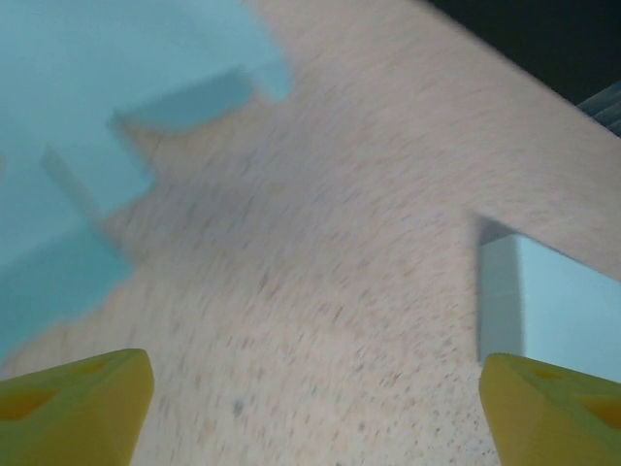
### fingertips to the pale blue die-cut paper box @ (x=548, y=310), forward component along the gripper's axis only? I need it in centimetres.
16.7

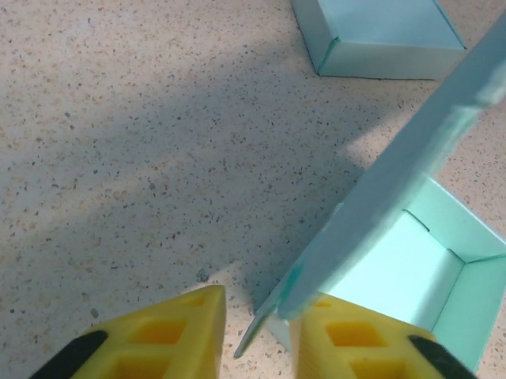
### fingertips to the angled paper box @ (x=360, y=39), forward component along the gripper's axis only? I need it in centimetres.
23.9

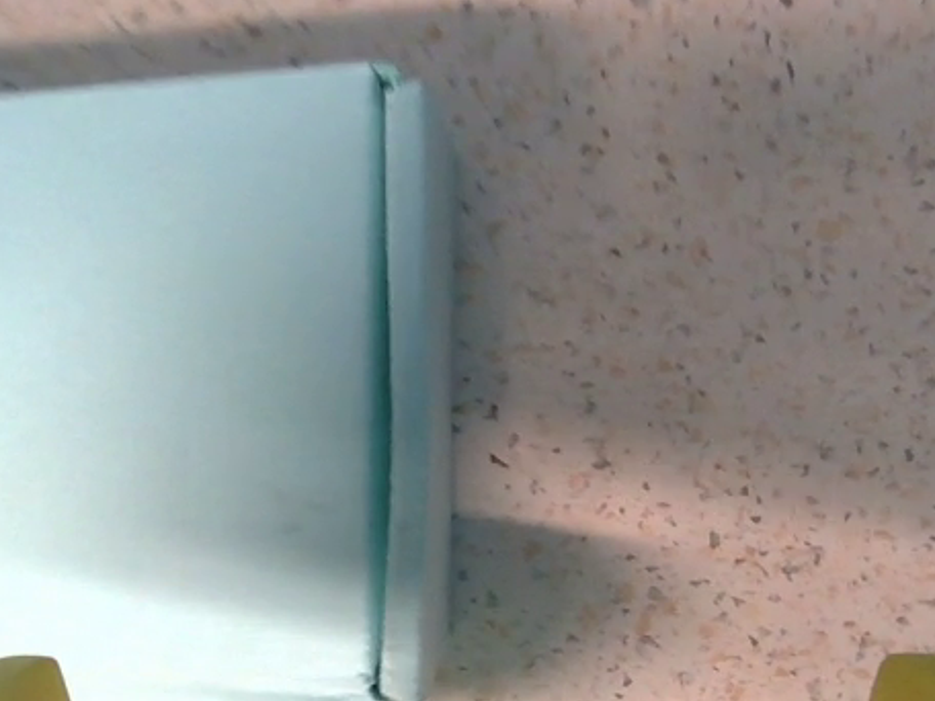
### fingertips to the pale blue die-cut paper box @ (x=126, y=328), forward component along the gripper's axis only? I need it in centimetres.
6.0

